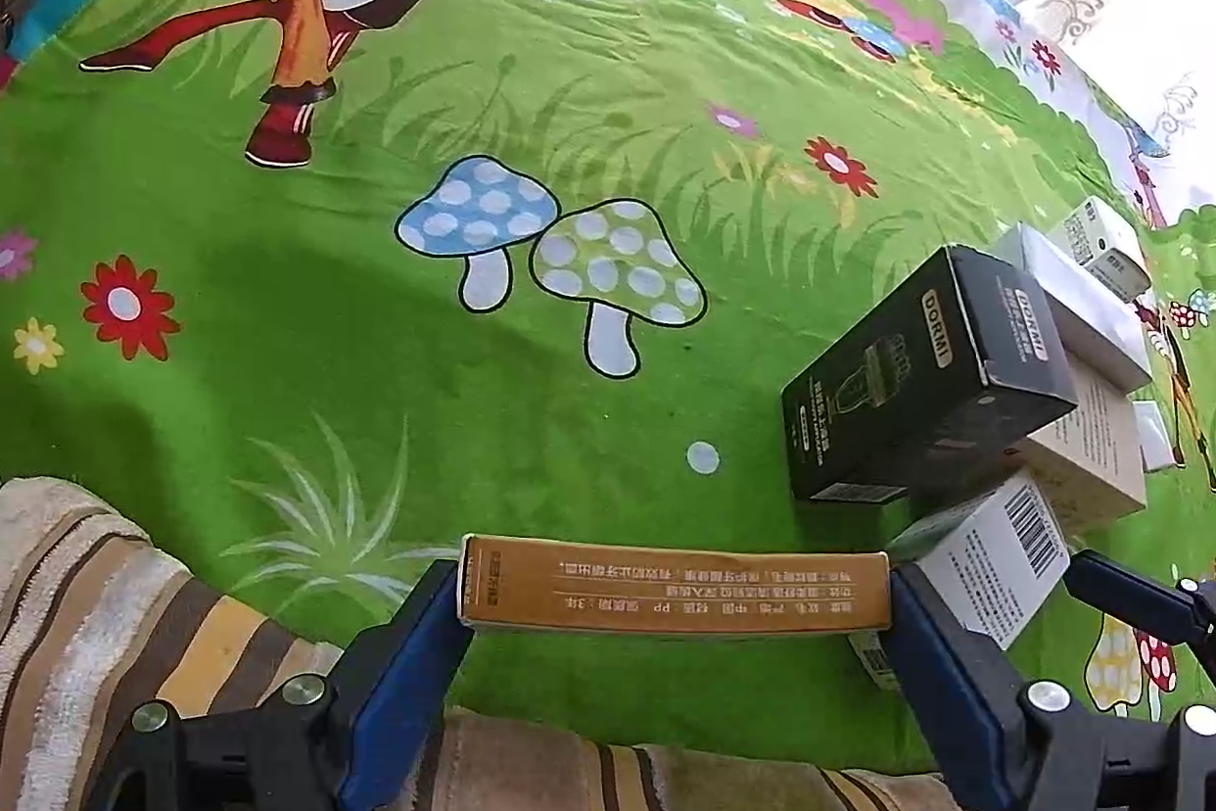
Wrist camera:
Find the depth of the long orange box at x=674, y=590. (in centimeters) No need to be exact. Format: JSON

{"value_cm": 10}

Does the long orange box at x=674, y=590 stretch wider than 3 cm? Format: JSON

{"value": false}

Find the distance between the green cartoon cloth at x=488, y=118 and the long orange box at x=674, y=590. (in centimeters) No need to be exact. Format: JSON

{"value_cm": 19}

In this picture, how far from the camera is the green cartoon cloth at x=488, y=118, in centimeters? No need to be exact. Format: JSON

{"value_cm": 20}

